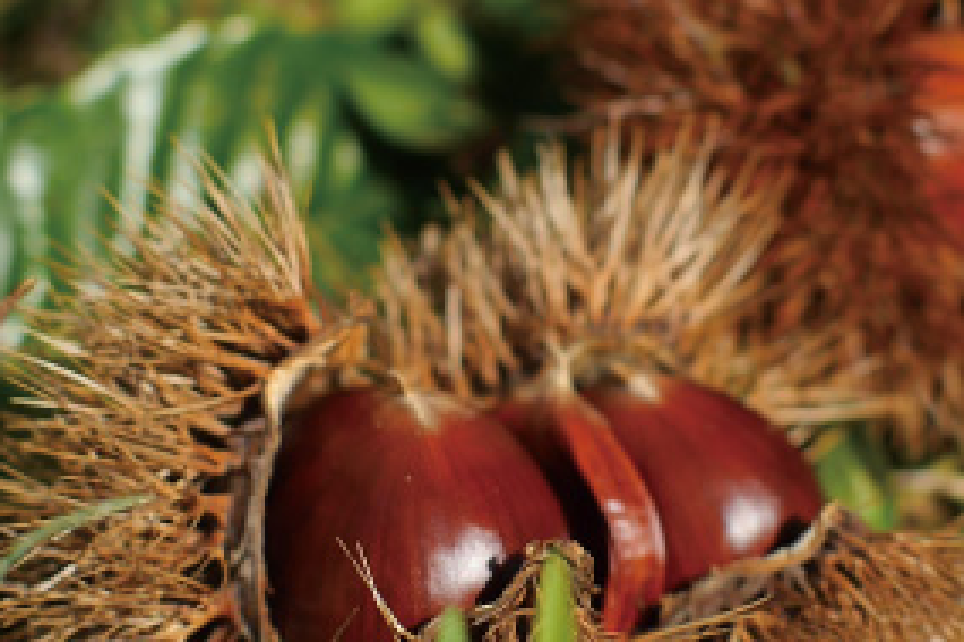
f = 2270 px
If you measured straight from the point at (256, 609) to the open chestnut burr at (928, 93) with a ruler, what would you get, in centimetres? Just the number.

10.0

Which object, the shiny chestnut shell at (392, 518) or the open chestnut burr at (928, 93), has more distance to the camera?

open chestnut burr

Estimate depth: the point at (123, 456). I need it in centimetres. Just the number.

21.3

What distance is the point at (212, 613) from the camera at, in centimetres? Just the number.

21.3

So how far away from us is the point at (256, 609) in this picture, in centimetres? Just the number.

21.4

